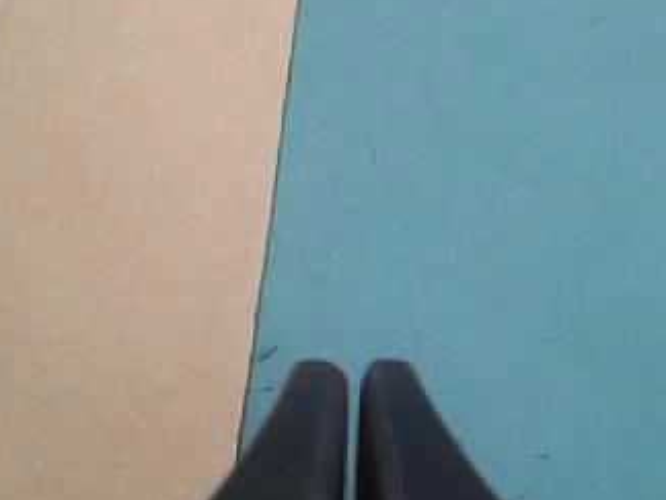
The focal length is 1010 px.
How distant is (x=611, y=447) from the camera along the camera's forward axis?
312 mm

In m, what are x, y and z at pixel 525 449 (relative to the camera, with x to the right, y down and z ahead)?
(0.058, 0.059, 0.311)

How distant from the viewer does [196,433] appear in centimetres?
30.8

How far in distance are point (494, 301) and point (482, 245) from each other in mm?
18

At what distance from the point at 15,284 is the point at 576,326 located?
0.17 meters

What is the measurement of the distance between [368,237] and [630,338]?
87 millimetres

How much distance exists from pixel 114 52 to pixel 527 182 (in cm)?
14.3

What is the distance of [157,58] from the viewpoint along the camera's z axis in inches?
13.18

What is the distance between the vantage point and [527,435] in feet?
1.02

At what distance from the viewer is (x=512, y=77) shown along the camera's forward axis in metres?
0.34

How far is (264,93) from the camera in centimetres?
33.4

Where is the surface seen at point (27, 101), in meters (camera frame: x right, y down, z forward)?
(-0.099, -0.048, 0.329)

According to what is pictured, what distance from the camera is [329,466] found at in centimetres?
9.6

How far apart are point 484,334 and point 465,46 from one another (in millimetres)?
98

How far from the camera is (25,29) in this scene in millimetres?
335

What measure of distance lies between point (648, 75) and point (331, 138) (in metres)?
0.11

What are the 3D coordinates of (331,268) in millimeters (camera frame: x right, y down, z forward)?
(0, 6, 321)

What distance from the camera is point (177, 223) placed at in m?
0.32
